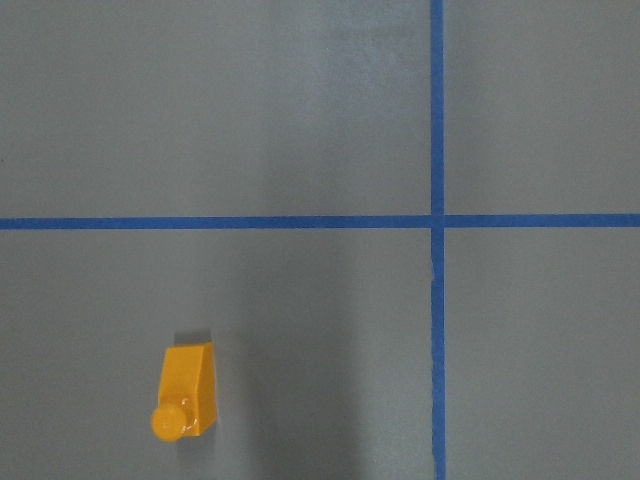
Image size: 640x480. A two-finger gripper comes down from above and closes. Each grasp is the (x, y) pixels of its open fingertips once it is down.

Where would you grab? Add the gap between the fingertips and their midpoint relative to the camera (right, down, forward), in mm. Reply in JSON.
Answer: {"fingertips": [[151, 391], [216, 387]], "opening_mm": 52, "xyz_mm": [-104, 115, 351]}

